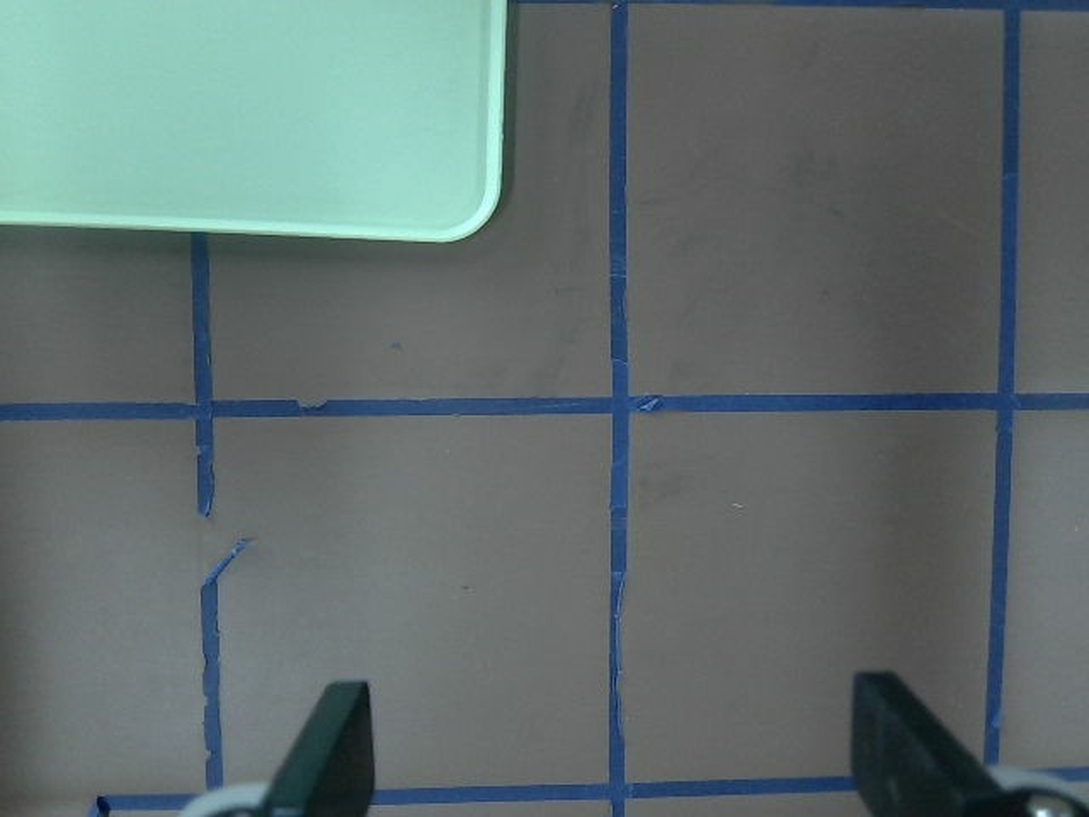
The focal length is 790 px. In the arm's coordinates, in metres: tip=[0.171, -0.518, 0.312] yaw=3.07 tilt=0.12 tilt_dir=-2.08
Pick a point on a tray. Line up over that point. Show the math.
Tray: pixel (315, 118)
Where the gripper would land: (548, 508)
Offset right in the picture: about -0.128 m
Offset up in the picture: about 0.229 m
Picture right, in the arm's axes = (cos(yaw), sin(yaw)) = (cos(3.07), sin(3.07)) = (-0.997, 0.072)
Picture up, in the arm's axes = (-sin(yaw), cos(yaw)) = (-0.072, -0.997)
Move = offset right * picture right + offset up * picture up = -0.128 * (-0.997, 0.072) + 0.229 * (-0.072, -0.997) = (0.111, -0.238) m
Goal = tip + move = (0.171, -0.518) + (0.111, -0.238) = (0.282, -0.756) m
Distance to move = sqrt(0.111^2 + (-0.238)^2) = 0.263 m
Lined up before the move (within 0.02 m)? 0.263 >= 0.02, so no
